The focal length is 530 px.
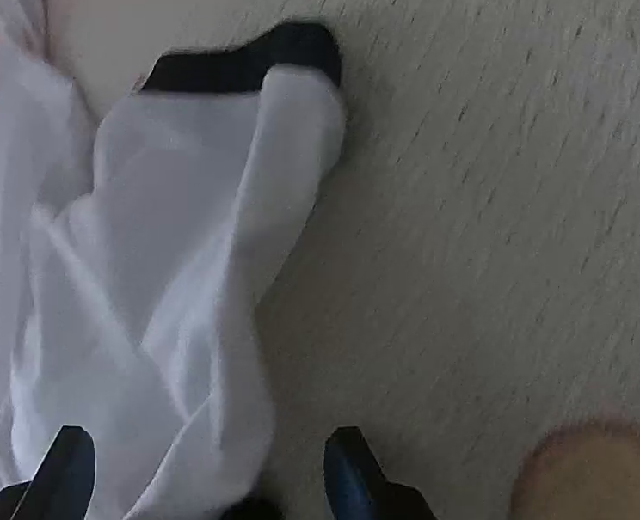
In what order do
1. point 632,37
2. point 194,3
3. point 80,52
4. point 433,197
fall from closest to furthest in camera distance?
1. point 632,37
2. point 433,197
3. point 194,3
4. point 80,52

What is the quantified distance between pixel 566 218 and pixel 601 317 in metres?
0.021

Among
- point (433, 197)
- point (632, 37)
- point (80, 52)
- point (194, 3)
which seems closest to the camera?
point (632, 37)

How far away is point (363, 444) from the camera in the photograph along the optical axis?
0.108m

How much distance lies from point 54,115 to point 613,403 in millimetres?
288

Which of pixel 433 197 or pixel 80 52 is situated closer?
pixel 433 197

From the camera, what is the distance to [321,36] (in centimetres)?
13.7

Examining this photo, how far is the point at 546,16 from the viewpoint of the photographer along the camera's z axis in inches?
3.99

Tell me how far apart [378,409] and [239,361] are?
0.125 feet

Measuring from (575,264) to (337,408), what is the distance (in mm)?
75

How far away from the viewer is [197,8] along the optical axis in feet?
0.609

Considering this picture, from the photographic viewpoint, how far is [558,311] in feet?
0.337

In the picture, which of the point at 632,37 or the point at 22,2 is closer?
the point at 632,37

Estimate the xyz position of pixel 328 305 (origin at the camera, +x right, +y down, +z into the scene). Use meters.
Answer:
(0.002, 0.012, 0.145)

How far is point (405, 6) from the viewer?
126 mm

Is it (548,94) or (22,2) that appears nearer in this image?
(548,94)

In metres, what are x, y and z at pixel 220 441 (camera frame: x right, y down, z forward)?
(-0.023, 0.044, 0.122)

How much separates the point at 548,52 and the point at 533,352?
2.51 inches

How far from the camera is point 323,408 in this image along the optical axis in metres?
0.145

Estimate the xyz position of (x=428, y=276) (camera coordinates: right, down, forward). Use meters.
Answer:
(0.026, 0.004, 0.124)

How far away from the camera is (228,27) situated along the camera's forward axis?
0.569ft

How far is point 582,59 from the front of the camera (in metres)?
0.097

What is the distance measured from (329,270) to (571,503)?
0.087m
